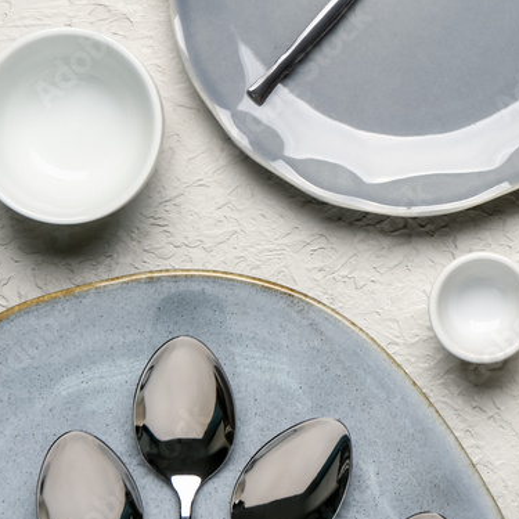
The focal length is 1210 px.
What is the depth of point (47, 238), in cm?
53.0
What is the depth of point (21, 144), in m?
0.520
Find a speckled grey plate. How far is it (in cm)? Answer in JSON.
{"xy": [439, 7], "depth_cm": 53.1}
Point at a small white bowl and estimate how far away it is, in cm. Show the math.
Location: (65, 126)
Edge pixels: (11, 208), (119, 44)
Apparent span = √((119 - 11)² + (208 - 44)²) = 196 px
Real span ≈ 8.4 cm
Depth = focal length × real span / apparent span = 1210 × 8.4 / 196 = 51.9 cm
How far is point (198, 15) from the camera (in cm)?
52.3
